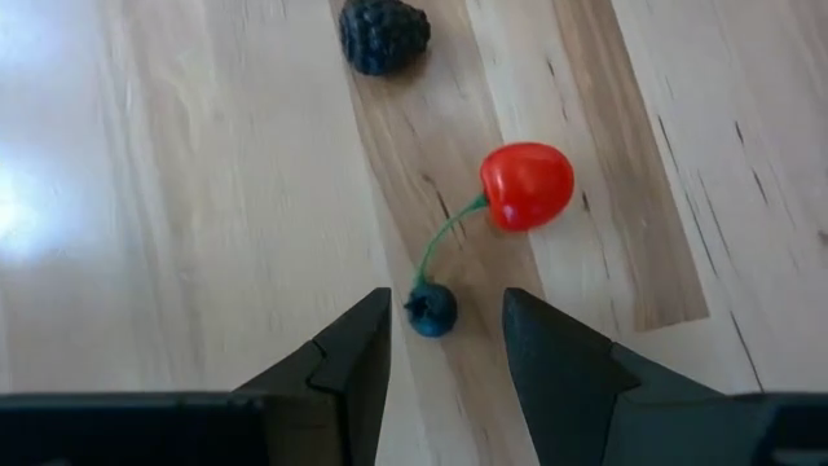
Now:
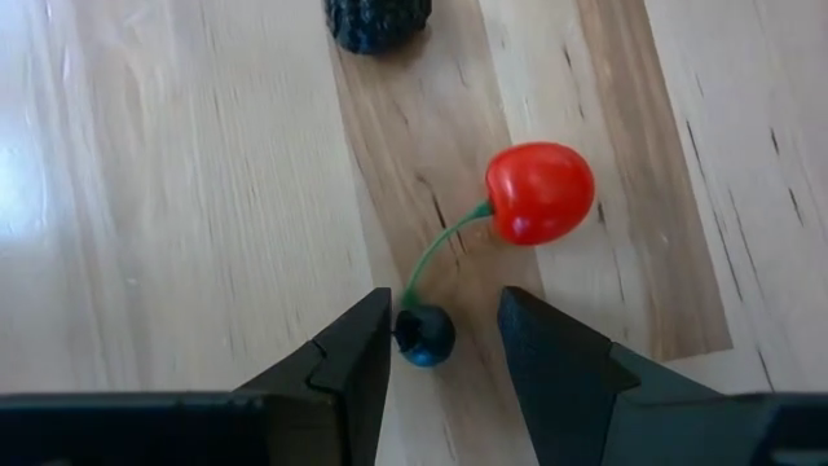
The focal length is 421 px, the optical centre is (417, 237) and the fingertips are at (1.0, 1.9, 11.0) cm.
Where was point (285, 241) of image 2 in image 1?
[313, 237]
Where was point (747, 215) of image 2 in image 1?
[717, 199]
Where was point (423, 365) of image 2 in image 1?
[430, 336]
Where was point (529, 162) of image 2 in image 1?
[516, 159]
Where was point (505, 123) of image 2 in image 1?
[498, 128]
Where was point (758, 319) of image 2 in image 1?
[733, 292]
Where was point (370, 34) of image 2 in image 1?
[379, 58]
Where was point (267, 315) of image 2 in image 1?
[300, 299]
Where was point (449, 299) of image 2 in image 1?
[453, 278]
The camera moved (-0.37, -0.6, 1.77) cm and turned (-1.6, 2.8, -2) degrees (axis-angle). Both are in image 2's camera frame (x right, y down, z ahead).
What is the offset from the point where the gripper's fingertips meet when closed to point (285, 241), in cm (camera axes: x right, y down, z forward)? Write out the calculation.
Match in image 1: (313, 237)
Lens distortion: small
With the camera's turn undone = (313, 237) rotated by (1.6, -2.8, 2) degrees = (291, 221)
Shift in y = 221 − 241 = -20 px
Pixels from centre = 221 − 237 = -16 px
Depth = (focal length × move down − pixels from centre × move ahead) / shift = (421 × (-0.6) − (-16) × 1.77) / (-20) = (-252.6 − (-28.32)) / (-20) = -224.28 / (-20) = 11.2 cm
Right of the camera = (x − centre x) × depth / focal length = (285 − 417) × 11.2 / 421 = -3.5 cm
Down from the camera = (y − centre y) × depth / focal length = (241 − 237) × 11.2 / 421 = 0.1 cm
From the fingertips = (right, down, depth) − fingertips = (-3.5, 0.1, 11.2) − (1.0, 1.9, 11.0) = (-4.5, -1.8, 0.2) cm
Between the fingers? maybe
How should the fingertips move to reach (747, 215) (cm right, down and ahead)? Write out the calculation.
Match in image 1: (717, 199)
Lens distortion: small
With the camera's turn undone = (717, 199) rotated by (1.6, -2.8, 2) degrees = (689, 198)
Shift in x = 689 − 747 = -58 px
Pixels from centre = 689 − 417 = 272 px
Depth = (focal length × move right − pixels from centre × move ahead) / shift = (421 × (-0.37) − 272 × 1.77) / (-58) = (-155.77 − 481.44) / (-58) = -637.21 / (-58) = 11.0 cm
Right of the camera ≈ 8.8 cm
Down from the camera ≈ -0.6 cm
From the fingertips = (right, down, depth) − fingertips = (8.8, -0.6, 11.0) − (1.0, 1.9, 11.0) = (7.8, -2.5, 0.0) cm
Between the fingers? no
